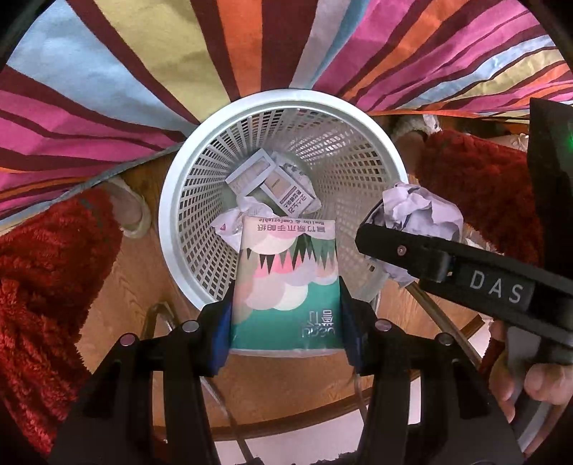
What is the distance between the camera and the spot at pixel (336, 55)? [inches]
I'd estimate 3.8 in.

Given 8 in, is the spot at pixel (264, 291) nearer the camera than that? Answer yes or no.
yes

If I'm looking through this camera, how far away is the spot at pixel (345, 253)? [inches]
It's roughly 11.4 in from the lens.

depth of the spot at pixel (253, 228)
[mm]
The depth is 106 mm.

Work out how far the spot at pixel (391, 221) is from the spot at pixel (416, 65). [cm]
Approximately 12.4 cm.

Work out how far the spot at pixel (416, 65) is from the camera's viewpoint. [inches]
Somewhere near 4.1 in.

